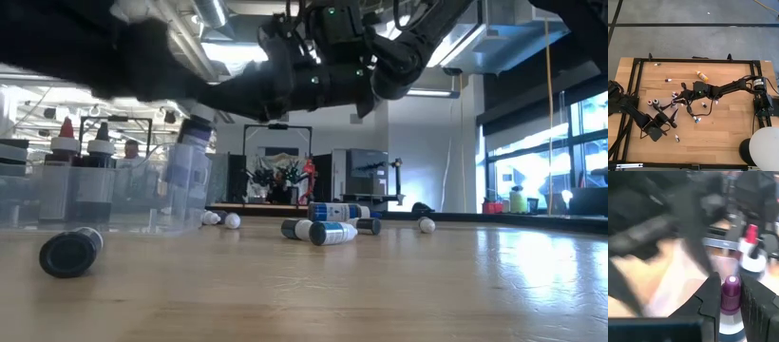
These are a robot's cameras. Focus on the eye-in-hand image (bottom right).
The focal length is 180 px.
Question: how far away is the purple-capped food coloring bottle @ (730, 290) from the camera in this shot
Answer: 0.092 m

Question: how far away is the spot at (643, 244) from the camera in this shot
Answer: 0.163 m

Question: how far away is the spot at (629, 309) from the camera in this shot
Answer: 0.098 m

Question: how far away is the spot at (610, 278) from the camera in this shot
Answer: 0.109 m

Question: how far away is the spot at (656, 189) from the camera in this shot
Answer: 0.152 m

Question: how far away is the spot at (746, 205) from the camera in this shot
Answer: 0.351 m

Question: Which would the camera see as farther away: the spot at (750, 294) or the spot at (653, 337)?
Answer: the spot at (750, 294)

